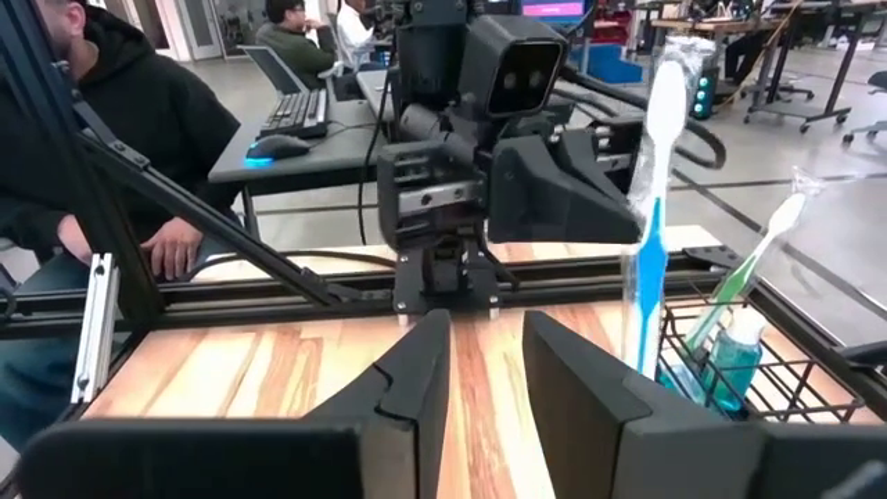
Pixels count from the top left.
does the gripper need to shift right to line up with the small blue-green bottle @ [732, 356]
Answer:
yes
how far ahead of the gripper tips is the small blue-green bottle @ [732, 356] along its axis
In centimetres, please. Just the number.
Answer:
20.4
